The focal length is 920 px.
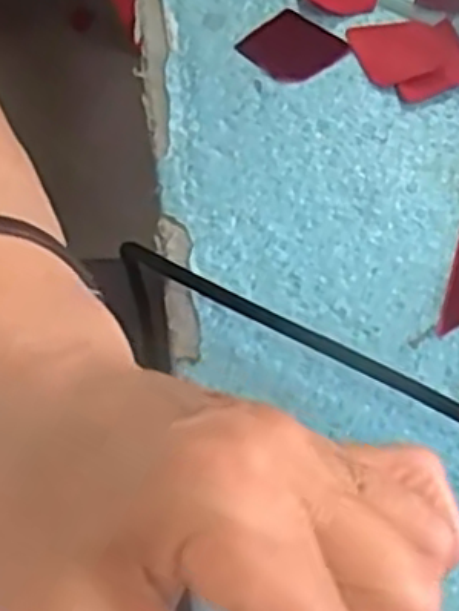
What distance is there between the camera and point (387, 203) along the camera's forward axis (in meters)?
0.343

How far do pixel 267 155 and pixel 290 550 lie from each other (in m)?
0.204

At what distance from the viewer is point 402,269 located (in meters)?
0.330

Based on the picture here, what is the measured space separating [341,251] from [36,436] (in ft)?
0.545

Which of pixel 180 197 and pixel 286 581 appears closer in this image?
pixel 286 581

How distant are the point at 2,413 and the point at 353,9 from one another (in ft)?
0.843

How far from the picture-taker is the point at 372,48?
1.225 feet

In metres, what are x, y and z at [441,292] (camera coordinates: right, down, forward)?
(0.076, -0.005, 0.325)

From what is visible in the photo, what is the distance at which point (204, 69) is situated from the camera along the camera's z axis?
37.3 centimetres

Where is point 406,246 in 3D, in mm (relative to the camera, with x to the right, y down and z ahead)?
(65, -22, 333)

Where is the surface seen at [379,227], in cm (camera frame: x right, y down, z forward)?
(5.6, -2.9, 33.9)

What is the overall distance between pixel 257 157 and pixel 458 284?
9.2 centimetres

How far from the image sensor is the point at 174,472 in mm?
179

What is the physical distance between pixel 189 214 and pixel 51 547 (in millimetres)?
177

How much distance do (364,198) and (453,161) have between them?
0.129 feet

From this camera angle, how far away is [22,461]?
0.639ft

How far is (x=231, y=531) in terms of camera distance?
0.175m

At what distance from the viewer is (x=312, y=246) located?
0.336 meters

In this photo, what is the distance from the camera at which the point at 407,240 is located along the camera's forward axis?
335mm

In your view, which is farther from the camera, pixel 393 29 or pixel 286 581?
pixel 393 29
